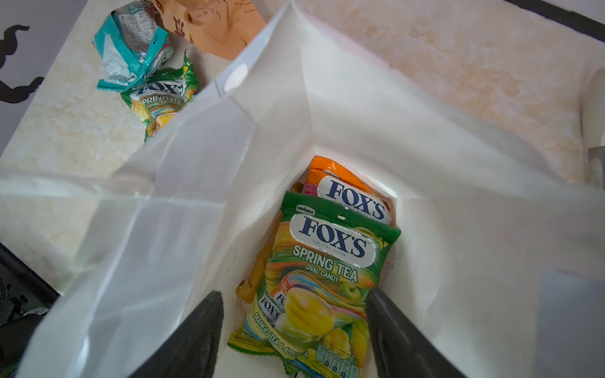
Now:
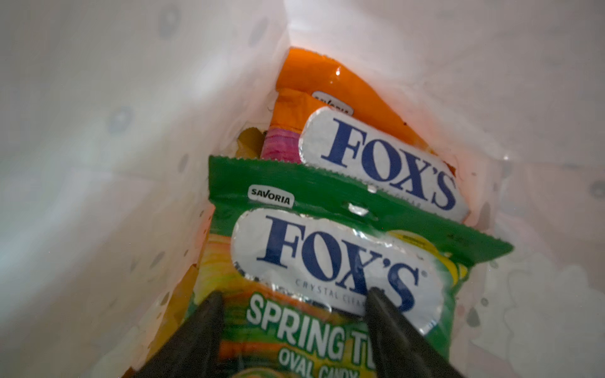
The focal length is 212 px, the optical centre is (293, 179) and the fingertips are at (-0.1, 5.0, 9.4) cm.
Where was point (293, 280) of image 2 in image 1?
[312, 240]
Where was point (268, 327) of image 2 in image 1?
[302, 256]
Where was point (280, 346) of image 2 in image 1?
[306, 263]
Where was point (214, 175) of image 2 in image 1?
[287, 198]
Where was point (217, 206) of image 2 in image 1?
[284, 212]
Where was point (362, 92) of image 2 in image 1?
[343, 170]
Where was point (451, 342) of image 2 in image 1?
[381, 273]
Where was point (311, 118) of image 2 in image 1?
[322, 179]
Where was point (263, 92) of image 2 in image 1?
[305, 170]
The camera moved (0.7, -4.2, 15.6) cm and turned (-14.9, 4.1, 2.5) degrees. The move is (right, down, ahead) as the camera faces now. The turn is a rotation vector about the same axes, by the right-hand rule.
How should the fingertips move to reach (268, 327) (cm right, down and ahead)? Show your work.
Same point in image 1: (302, 256)
Lens distortion: small
Without the rotation = (302, 256) rotated by (14.9, -4.1, -2.5) degrees = (289, 198)
Parallax in y = 198 - 327 = -129 px
Pixels from centre = 198 - 179 = 19 px
Depth = (focal length * move down - pixels from centre * move ahead) / parallax = (212 * (-4.2) - 19 * 15.6) / (-129) = (-890.4 - 296.4) / (-129) = -1186.8 / (-129) = 9.2 cm
Right of the camera ~ -1.1 cm
Down from the camera ~ 6.1 cm
From the fingertips = (right, down, depth) - fingertips = (-1.1, 6.1, 9.2) - (-0.1, 5.0, 9.4) = (-1.0, 1.1, -0.2) cm
If I closed now, would that point be between the fingertips? yes
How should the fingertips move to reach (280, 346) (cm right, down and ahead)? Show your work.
Same point in image 1: (306, 263)
Lens distortion: small
Without the rotation = (306, 263) rotated by (14.9, -4.1, -2.5) degrees = (293, 204)
Parallax in y = 204 - 346 = -142 px
Pixels from centre = 204 - 179 = 25 px
Depth = (focal length * move down - pixels from centre * move ahead) / parallax = (212 * (-4.2) - 25 * 15.6) / (-142) = (-890.4 - 390) / (-142) = -1280.4 / (-142) = 9.0 cm
Right of the camera ~ -0.6 cm
Down from the camera ~ 6.7 cm
From the fingertips = (right, down, depth) - fingertips = (-0.6, 6.7, 9.0) - (-0.1, 5.0, 9.4) = (-0.5, 1.7, -0.4) cm
If I closed now, would that point be between the fingertips? maybe
